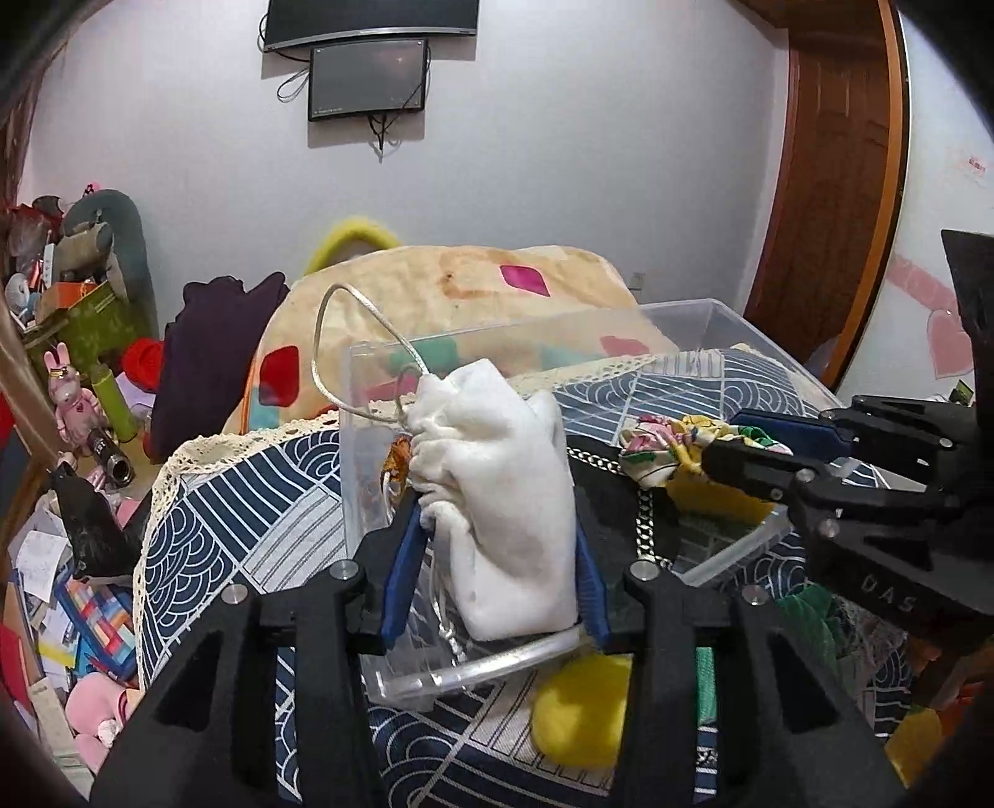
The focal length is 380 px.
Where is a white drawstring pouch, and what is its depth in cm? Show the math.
Location: (497, 498)
Edge pixels: (420, 513), (572, 486)
Size in the image = √((572 - 420)² + (513 - 486)²) = 154 px
Actual size ≈ 4.1 cm
Depth = focal length × actual size / size in the image = 380 × 4.1 / 154 = 10.1 cm
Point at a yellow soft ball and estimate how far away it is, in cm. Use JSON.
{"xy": [584, 715], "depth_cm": 9.3}
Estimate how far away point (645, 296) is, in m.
1.821
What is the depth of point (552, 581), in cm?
9.0
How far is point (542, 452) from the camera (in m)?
0.097
